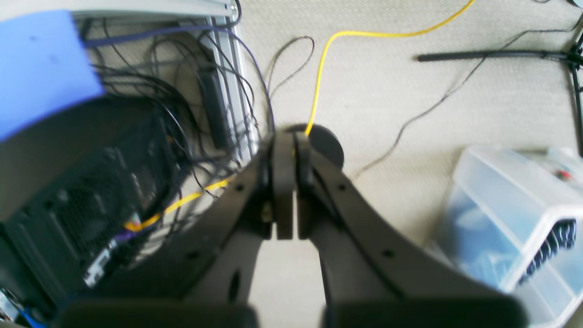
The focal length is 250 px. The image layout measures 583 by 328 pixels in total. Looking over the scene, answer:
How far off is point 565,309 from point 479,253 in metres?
0.225

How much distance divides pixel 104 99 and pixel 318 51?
520 mm

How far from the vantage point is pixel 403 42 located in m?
0.562

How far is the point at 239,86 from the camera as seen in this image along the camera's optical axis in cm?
57.0

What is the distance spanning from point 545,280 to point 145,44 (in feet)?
3.967

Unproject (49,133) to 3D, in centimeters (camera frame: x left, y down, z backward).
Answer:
(44.1, -5.6, -44.8)

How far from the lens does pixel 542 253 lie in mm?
632

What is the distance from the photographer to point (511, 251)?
61.4cm

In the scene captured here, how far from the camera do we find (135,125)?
45.3 cm

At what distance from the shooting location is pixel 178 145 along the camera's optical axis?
1.986 ft

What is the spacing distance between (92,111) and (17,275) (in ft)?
1.157

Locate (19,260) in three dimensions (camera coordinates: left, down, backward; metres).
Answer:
(0.322, 0.113, -0.288)

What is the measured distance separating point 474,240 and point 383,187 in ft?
1.023

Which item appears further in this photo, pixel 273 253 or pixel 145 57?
pixel 273 253

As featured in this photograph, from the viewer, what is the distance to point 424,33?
0.553m

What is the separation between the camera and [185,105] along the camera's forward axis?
2.019 feet

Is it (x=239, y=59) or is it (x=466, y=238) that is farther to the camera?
(x=466, y=238)

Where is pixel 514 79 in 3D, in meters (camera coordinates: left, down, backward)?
(-0.551, -0.210, -0.610)

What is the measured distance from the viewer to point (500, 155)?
65.0 centimetres

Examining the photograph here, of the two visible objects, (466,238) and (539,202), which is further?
(466,238)

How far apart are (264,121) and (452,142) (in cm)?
51.9
